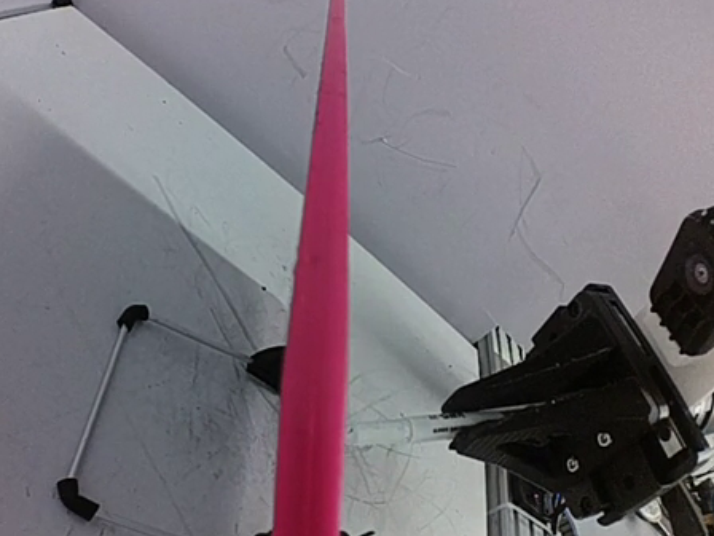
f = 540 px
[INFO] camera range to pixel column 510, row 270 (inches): 27.7
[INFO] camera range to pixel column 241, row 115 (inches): 25.4
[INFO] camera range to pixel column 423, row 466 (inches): 18.9
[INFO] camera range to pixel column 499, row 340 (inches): 28.9
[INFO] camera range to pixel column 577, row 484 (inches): 8.7
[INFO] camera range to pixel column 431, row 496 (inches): 18.0
